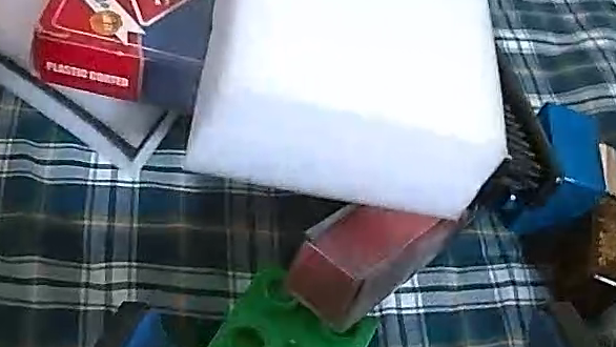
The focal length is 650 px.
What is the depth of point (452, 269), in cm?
18.7
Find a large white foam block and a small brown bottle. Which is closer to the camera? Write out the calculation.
Large white foam block: pixel (349, 79), depth ≈ 11.9 cm
Small brown bottle: pixel (594, 268), depth ≈ 18.0 cm
Compare the depths: 11.9 < 18.0
Closer: large white foam block
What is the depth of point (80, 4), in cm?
14.4
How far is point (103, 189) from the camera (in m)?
0.172
